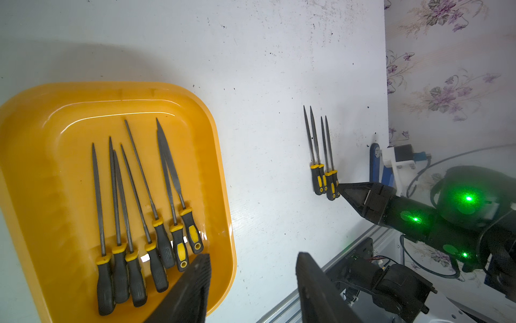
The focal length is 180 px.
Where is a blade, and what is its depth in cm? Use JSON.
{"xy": [303, 105], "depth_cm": 36.2}
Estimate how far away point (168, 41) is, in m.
0.23
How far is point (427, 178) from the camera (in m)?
0.57
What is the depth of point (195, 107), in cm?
20.3
